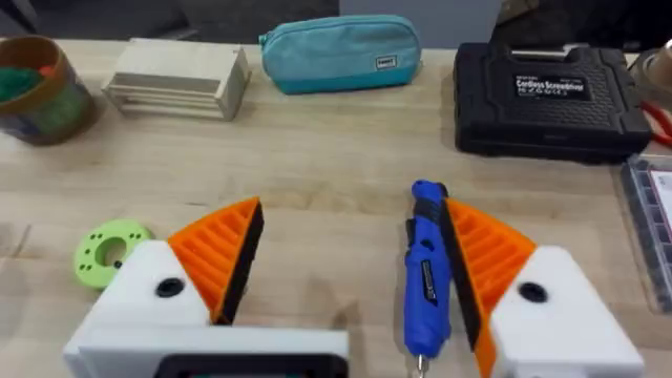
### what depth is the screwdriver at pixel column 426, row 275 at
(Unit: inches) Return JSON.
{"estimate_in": 16.0}

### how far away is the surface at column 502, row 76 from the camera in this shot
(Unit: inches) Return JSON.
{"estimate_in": 20.5}

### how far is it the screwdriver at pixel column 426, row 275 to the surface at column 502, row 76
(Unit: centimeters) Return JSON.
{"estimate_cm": 29.9}

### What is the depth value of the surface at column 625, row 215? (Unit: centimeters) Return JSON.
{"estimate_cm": 47.5}

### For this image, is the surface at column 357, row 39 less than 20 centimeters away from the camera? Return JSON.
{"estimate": false}

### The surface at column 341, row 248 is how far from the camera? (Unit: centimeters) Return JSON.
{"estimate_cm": 47.1}

